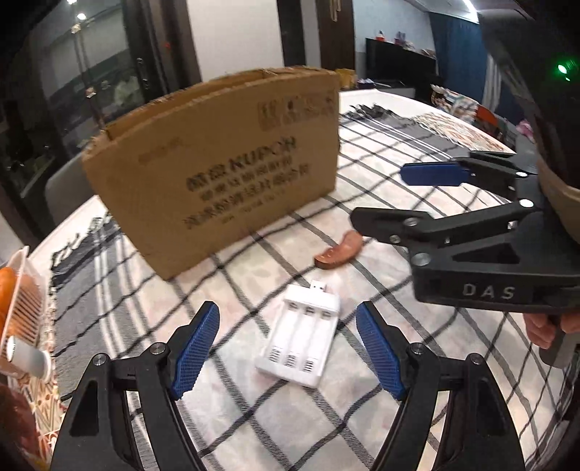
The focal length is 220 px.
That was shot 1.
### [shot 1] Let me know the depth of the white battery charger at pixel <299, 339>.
6.3 in

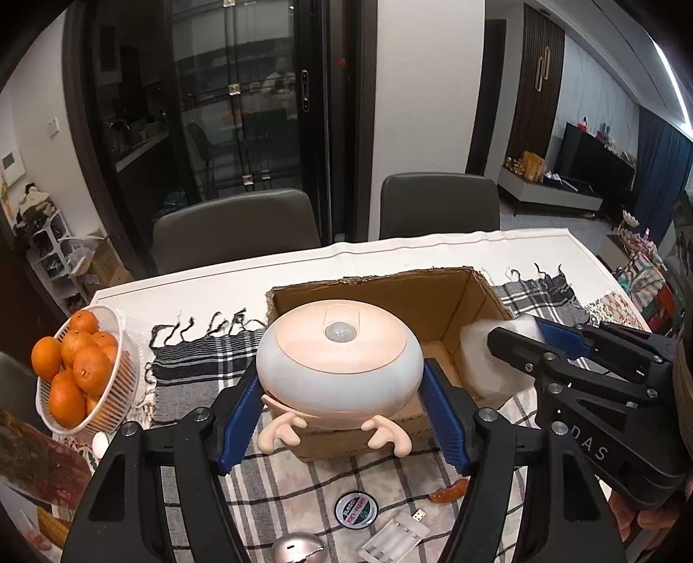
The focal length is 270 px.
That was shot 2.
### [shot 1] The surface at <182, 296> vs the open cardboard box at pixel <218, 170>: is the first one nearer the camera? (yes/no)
no

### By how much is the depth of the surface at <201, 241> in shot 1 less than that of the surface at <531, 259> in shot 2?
13.4 in

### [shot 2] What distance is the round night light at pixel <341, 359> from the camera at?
3.6 in

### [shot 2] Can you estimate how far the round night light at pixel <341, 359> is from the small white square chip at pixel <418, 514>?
10.9 in

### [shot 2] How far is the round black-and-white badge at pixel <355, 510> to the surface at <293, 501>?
2.9 in

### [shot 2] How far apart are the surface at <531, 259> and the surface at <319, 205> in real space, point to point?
48.1 in

